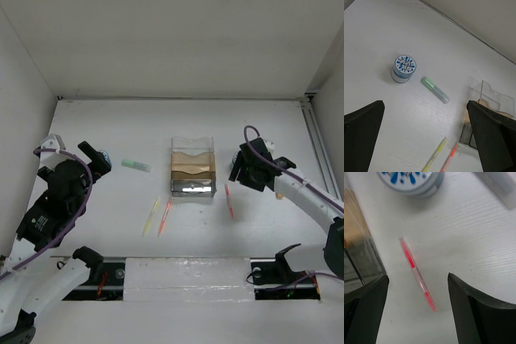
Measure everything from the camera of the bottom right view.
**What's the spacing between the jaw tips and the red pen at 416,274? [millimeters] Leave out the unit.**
90

